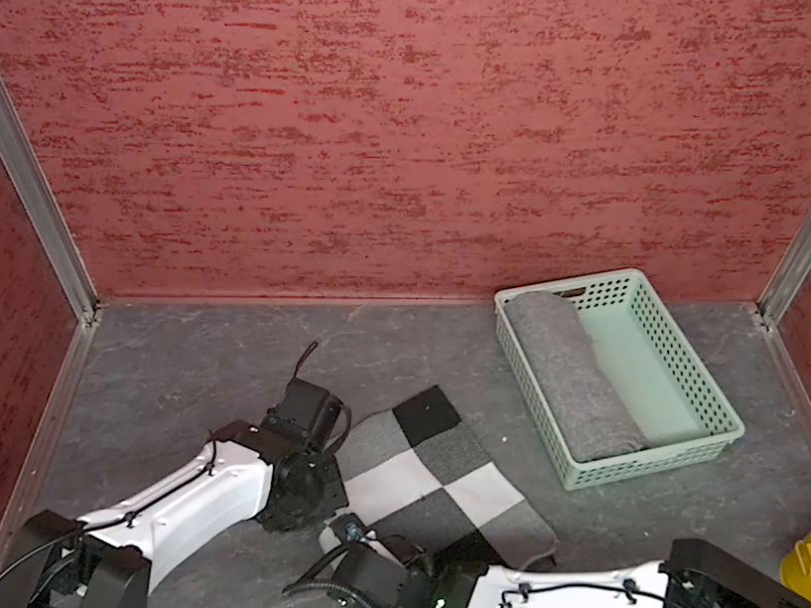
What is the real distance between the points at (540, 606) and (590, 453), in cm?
41.9
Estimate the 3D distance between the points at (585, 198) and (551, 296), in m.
0.158
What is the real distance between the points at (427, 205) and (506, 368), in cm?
28.4
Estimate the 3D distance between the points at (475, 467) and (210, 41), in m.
0.662
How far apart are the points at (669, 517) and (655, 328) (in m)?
0.310
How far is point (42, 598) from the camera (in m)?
0.506
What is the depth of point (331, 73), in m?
0.936
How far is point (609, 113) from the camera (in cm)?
98.8
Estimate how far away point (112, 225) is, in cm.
115.3
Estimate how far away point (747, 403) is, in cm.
111.0
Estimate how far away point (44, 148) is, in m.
1.043
